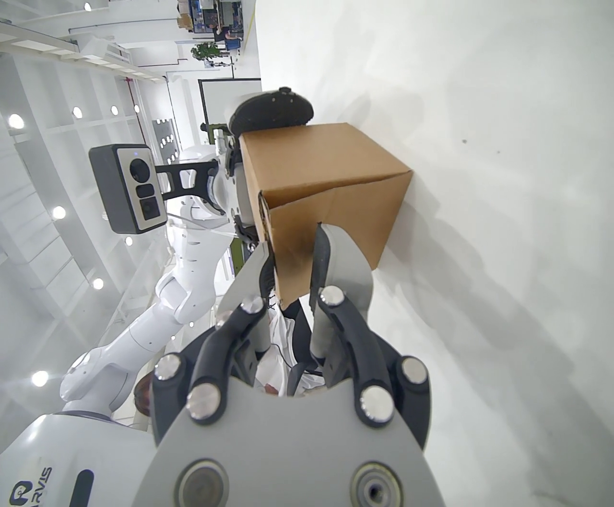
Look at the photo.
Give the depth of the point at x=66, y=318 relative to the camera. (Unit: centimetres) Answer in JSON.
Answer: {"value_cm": 356.2}
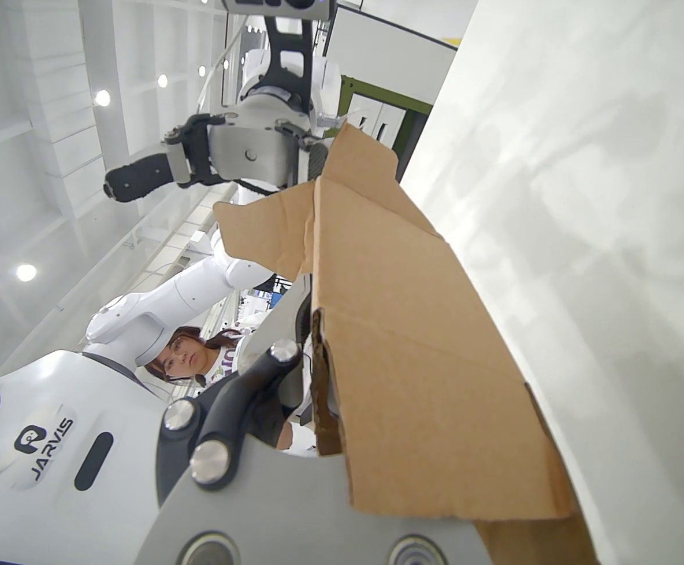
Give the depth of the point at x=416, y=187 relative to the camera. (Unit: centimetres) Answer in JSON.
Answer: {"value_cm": 47.9}
